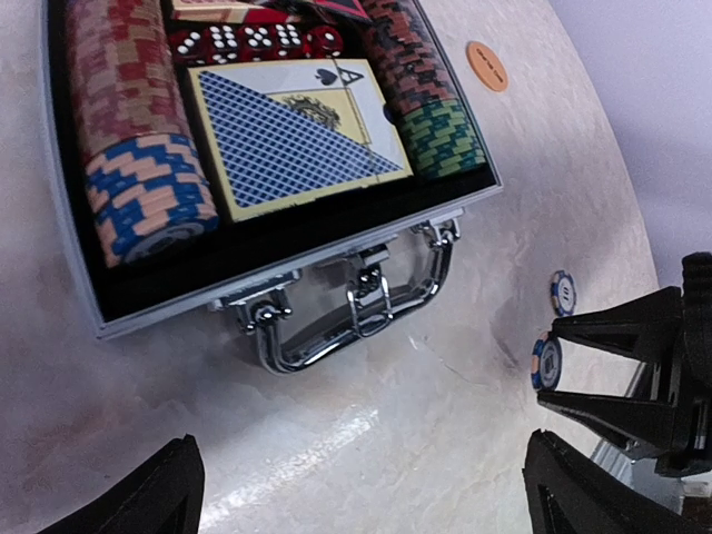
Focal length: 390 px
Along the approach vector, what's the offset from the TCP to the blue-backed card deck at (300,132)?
9.5 centimetres.

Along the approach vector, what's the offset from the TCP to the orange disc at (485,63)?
26.6 centimetres.

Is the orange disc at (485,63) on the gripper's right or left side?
Right.

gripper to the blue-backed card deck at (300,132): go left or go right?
Left.

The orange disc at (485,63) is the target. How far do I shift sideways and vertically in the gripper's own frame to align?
Right: 10.6 centimetres, up: 11.3 centimetres.

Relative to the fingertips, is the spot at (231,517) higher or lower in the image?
Lower.

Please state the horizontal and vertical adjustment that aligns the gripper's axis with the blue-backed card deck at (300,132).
Left: 2.3 centimetres, up: 6.9 centimetres.

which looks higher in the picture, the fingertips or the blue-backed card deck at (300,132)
The blue-backed card deck at (300,132).

